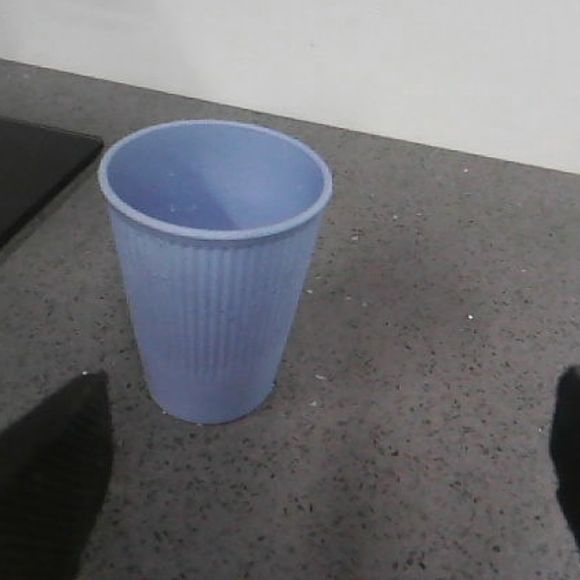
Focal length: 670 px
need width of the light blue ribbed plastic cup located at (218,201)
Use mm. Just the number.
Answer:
68
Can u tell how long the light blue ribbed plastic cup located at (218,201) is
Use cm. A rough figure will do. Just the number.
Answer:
12
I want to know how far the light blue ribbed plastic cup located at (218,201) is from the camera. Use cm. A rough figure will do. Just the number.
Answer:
28
